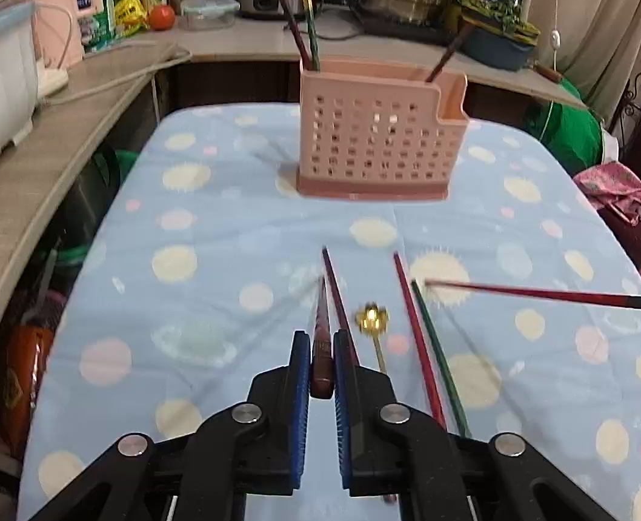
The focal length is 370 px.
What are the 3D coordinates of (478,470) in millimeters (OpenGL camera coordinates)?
(32, -44, -63)

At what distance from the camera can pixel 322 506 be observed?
0.211 metres

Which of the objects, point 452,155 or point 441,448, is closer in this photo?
point 441,448

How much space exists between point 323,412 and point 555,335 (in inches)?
9.37

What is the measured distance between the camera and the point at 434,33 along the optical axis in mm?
847

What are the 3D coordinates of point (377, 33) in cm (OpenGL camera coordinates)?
(15.3, 60.1, -85.2)

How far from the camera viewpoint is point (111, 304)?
301 millimetres

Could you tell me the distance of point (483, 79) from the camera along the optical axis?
74.9 cm

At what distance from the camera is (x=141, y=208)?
1.278ft

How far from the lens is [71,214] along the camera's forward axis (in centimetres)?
55.0

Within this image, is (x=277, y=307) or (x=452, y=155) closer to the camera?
(x=277, y=307)

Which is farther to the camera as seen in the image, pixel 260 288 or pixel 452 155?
pixel 452 155

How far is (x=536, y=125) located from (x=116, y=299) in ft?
3.923

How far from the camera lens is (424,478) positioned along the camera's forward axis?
5.7 centimetres

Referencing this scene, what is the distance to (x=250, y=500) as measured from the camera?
0.210 m

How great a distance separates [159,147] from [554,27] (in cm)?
127.4

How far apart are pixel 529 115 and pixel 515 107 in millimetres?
112
